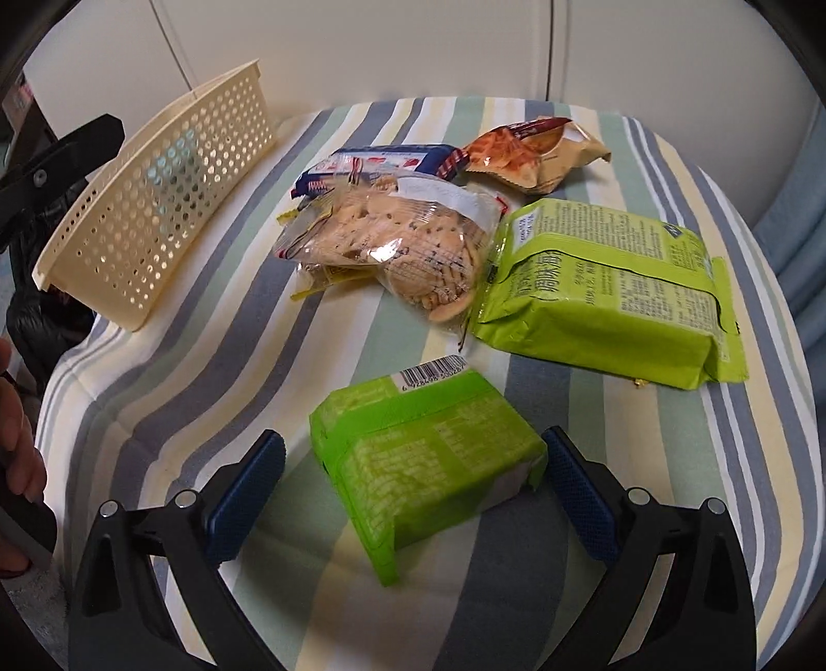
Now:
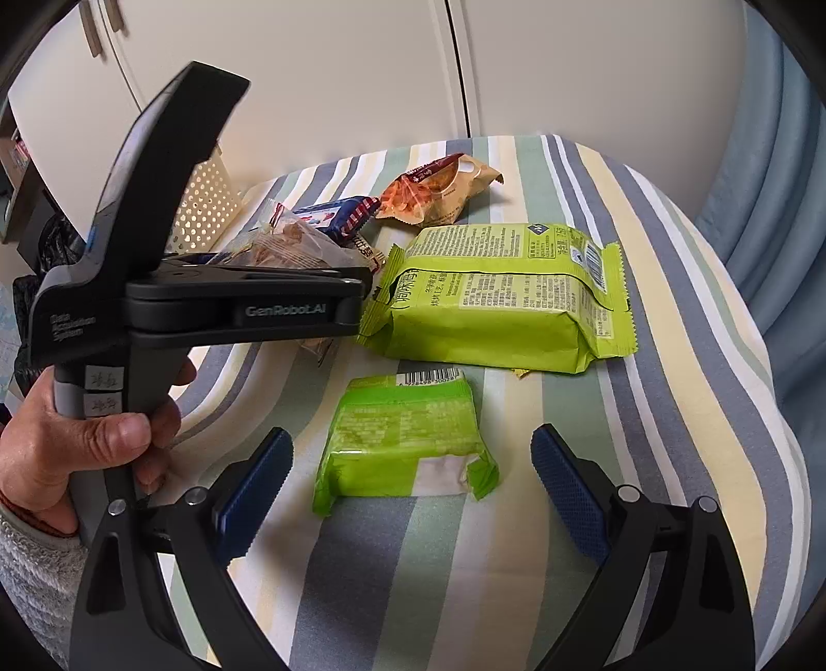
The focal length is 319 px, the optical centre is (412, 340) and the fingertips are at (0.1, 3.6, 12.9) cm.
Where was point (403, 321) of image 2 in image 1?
[543, 314]
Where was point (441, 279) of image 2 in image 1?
[590, 271]
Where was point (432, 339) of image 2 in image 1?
[565, 337]
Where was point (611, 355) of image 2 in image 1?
[727, 379]
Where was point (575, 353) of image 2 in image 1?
[696, 372]
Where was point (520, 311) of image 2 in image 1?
[676, 327]
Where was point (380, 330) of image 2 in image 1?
[501, 318]
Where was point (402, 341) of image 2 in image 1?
[529, 336]
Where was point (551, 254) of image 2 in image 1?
[692, 265]
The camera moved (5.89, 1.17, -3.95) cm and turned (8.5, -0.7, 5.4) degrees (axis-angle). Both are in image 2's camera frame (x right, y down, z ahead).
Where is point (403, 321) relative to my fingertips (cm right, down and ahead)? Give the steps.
In image 1: (543, 314)
Lens distortion: small
With the camera's turn undone = (543, 314) rotated by (-8.5, 0.7, -5.4) degrees = (546, 349)
Disparity in x = 546 - 403 = 143 px
Pixels from centre = 546 - 412 = 134 px
Depth = (focal length × move right - pixels from centre × move ahead) / disparity = (319 × 5.89 - 134 × (-3.95)) / 143 = (1878.91 - (-529.3)) / 143 = 2408.21 / 143 = 16.8 cm
Right of the camera = (x - centre x) × depth / focal length = (403 - 412) × 16.8 / 319 = -0.5 cm
Down from the camera = (y - centre y) × depth / focal length = (321 - 340) × 16.8 / 319 = -1.0 cm
From the fingertips = (right, down, depth) - fingertips = (-0.5, -1.0, 16.8) - (0.1, 3.6, 12.9) = (-0.6, -4.6, 3.9) cm
Between the fingers? no
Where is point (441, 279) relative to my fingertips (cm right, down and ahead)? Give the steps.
In image 1: (590, 271)
Lens distortion: too large to triangulate
Depth ≈ 15.8 cm
Right of the camera = (x - centre x) × depth / focal length = (441 - 412) × 15.8 / 319 = 1.4 cm
Down from the camera = (y - centre y) × depth / focal length = (279 - 340) × 15.8 / 319 = -3.0 cm
From the fingertips = (right, down, depth) - fingertips = (1.4, -3.0, 15.8) - (0.1, 3.6, 12.9) = (1.3, -6.6, 2.9) cm
Between the fingers? no
